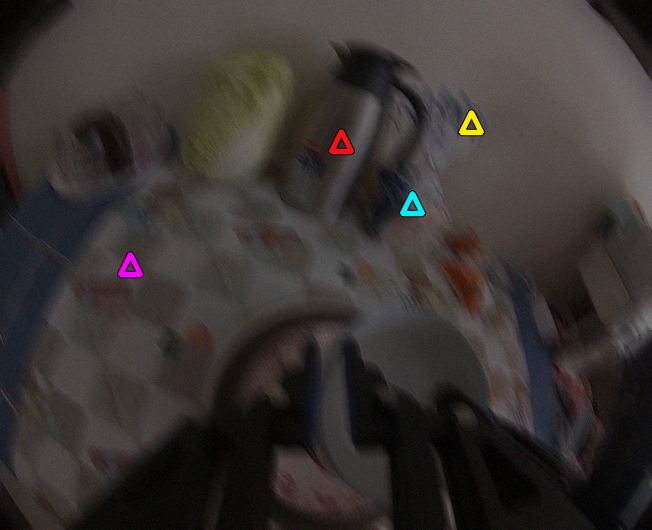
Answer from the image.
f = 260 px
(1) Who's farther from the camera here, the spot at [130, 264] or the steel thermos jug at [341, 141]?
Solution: the steel thermos jug at [341, 141]
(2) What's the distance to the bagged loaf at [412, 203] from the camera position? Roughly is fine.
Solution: 345 millimeters
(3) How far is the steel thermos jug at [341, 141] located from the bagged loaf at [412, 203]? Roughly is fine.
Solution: 132 millimeters
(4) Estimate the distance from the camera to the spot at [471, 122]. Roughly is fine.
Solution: 264 millimeters
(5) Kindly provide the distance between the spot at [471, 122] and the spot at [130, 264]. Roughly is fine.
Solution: 476 millimeters
